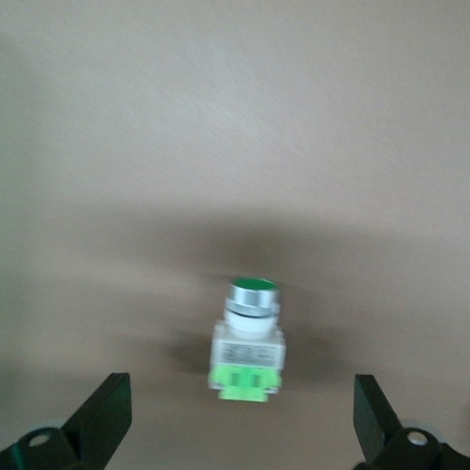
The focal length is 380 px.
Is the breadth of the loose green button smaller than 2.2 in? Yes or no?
Yes
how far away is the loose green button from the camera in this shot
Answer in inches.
8 in
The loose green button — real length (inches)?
3 in
